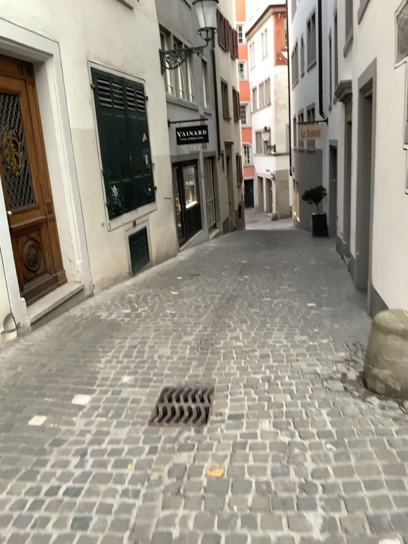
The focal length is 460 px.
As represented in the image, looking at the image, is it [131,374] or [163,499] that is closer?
[163,499]

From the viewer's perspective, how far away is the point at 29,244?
4977 millimetres

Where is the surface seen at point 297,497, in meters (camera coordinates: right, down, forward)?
(0.42, 1.03, 2.07)

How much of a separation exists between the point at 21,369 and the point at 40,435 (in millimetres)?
1058

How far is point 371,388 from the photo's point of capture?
2854 mm

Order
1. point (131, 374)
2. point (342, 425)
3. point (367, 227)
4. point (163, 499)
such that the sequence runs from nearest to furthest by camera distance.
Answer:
1. point (163, 499)
2. point (342, 425)
3. point (131, 374)
4. point (367, 227)

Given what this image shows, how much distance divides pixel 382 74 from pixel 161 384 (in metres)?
2.84

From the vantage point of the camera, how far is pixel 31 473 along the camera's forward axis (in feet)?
7.82

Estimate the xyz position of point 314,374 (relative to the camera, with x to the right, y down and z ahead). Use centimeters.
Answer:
(78, 73, 323)

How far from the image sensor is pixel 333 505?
1.99 m

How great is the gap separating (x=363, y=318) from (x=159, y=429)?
2.44 meters

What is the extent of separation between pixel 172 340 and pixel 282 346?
1.01 meters

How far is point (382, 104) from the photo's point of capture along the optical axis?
11.6 ft

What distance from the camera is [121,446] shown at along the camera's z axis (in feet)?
8.52

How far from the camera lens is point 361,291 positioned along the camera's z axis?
4895 millimetres

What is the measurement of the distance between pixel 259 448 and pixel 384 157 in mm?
2508

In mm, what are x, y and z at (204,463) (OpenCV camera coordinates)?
(-4, 1000, 2369)

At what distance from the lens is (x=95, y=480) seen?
231cm

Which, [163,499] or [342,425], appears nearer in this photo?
[163,499]

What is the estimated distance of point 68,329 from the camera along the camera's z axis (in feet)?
15.1

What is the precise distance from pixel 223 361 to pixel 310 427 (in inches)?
45.2

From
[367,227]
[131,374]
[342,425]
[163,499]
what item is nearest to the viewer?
[163,499]
